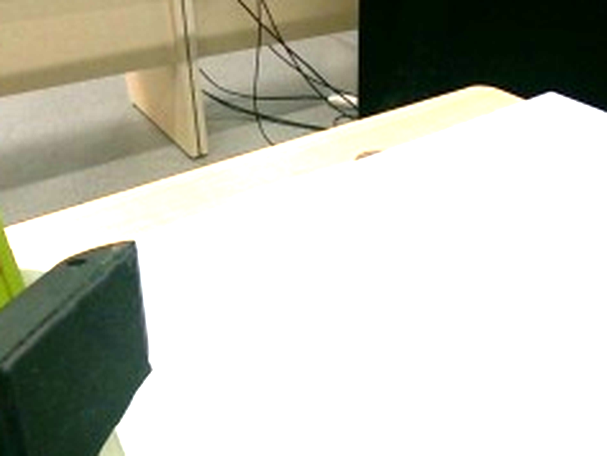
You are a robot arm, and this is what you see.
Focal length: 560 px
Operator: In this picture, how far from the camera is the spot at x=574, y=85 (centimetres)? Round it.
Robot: I'd say 119 cm.
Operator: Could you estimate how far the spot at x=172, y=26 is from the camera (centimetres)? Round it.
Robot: The camera is 161 cm from the spot at x=172, y=26.
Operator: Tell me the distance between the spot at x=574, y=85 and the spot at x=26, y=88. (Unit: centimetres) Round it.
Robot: Roughly 137 cm.
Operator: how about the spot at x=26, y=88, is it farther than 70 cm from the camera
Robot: Yep
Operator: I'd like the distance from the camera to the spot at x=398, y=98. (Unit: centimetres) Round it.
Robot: I'd say 156 cm.
